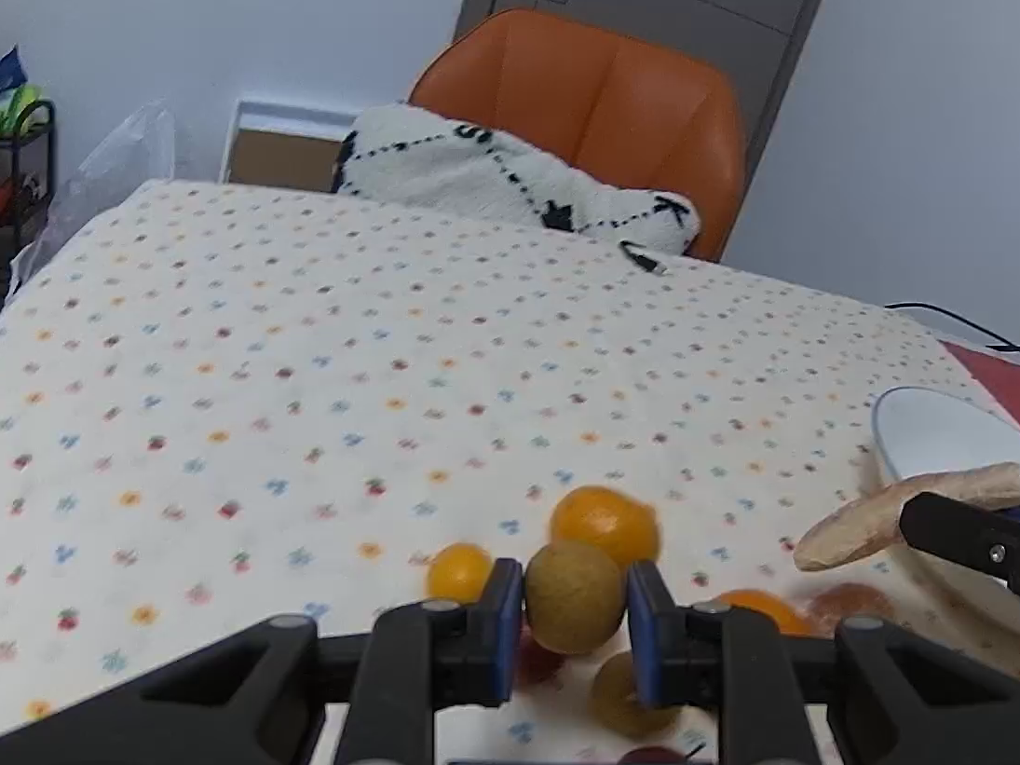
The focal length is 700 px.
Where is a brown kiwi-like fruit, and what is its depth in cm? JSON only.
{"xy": [574, 581], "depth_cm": 14.2}
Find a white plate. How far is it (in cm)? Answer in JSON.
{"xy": [925, 430], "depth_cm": 38.0}
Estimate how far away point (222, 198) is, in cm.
41.7
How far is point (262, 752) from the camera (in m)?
0.060
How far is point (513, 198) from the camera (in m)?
0.826
